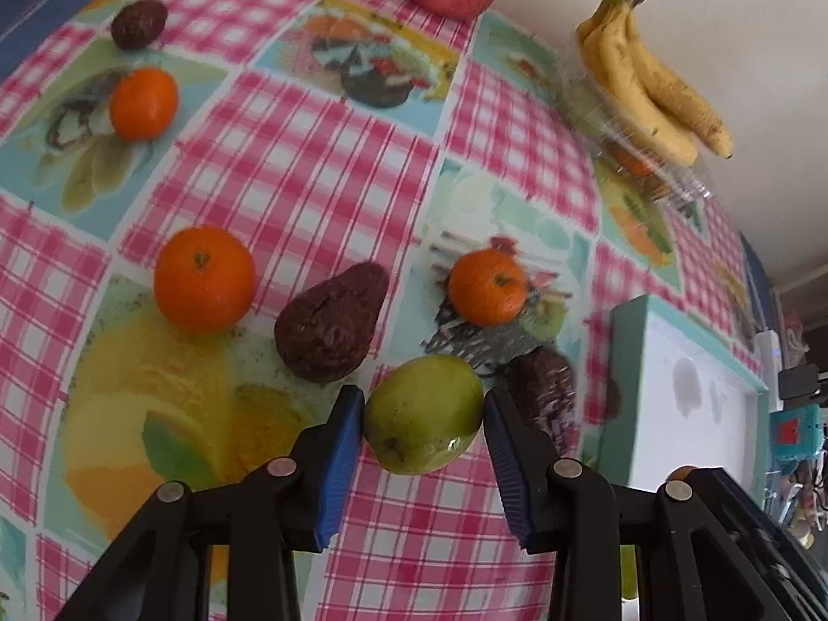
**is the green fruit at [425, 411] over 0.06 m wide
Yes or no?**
no

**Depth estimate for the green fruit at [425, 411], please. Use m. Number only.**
0.109

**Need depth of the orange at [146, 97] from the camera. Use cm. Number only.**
11.6

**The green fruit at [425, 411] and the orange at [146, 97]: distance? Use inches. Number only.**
6.7

